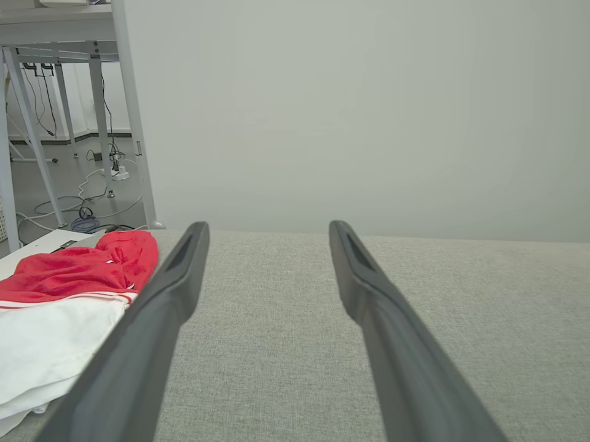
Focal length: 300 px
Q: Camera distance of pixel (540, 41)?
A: Approx. 57.8 cm
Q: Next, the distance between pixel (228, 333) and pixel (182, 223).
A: Approx. 52.1 cm
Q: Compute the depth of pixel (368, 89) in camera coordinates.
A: Approx. 60.9 cm
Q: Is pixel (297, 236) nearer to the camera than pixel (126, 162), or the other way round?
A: Pixel (297, 236)
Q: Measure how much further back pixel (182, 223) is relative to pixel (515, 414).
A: Approx. 50.4 cm
